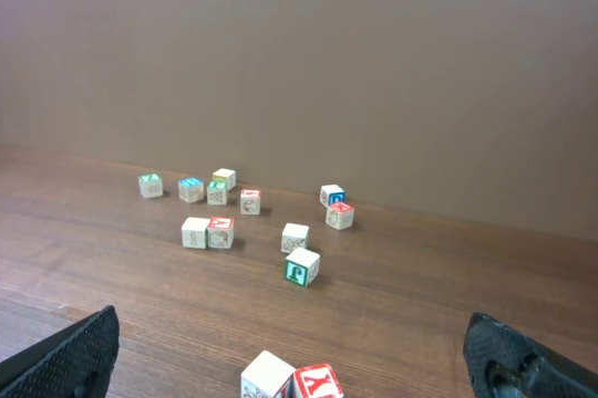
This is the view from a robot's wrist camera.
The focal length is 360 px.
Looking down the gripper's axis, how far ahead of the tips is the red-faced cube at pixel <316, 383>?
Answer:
0.110 meters
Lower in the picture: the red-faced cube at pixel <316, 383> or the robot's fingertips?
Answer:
the red-faced cube at pixel <316, 383>
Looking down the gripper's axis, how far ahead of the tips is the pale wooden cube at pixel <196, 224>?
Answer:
0.331 meters
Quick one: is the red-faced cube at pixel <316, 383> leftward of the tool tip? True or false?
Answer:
false
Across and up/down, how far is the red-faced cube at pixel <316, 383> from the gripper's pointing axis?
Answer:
right: 0.017 meters, then down: 0.161 meters
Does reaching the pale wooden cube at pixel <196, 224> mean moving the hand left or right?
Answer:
left
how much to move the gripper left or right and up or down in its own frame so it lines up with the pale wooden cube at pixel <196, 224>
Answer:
left: 0.125 meters, then down: 0.151 meters
